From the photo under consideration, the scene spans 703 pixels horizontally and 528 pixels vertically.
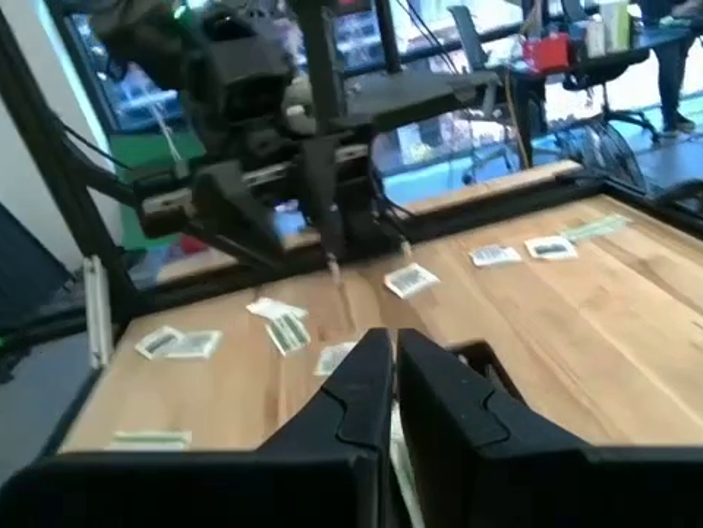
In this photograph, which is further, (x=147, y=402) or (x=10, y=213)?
(x=10, y=213)

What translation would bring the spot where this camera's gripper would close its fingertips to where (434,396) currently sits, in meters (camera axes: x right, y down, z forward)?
(0.002, 0.002, -0.037)

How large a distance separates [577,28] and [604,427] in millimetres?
2331

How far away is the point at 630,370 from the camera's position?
15.27 inches

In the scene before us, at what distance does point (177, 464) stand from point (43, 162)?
68.1 cm

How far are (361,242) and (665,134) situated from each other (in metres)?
3.437

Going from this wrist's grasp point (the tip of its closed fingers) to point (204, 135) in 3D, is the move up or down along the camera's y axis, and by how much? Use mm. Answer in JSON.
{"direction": "up", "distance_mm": 111}

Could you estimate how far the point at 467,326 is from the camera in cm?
49.4

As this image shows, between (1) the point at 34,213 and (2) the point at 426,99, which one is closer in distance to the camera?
(2) the point at 426,99

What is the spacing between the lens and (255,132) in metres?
0.337

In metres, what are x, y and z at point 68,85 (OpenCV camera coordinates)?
(-1.853, -1.164, 3.079)

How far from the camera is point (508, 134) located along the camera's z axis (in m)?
3.154

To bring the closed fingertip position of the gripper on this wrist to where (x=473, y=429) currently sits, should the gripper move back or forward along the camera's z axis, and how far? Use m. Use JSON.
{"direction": "back", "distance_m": 0.047}

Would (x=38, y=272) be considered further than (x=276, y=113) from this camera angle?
Yes

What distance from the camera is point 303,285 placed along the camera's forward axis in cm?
66.5

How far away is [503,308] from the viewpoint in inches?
19.92

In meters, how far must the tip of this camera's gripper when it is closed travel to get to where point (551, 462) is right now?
0.069

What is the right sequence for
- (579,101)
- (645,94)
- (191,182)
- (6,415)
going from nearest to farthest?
1. (191,182)
2. (6,415)
3. (579,101)
4. (645,94)

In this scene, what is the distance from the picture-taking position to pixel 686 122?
10.628 ft

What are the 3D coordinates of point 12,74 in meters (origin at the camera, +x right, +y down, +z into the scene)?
(-0.391, -0.219, 0.543)

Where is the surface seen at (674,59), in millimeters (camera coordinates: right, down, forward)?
(2126, -1345, 3078)

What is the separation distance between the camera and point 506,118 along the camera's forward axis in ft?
9.800

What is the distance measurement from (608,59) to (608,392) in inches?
87.24

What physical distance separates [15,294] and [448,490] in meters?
3.273

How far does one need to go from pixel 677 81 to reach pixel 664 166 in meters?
0.830

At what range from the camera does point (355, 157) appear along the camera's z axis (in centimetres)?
37.2

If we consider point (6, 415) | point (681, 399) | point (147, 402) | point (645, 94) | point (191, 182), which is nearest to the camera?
point (191, 182)
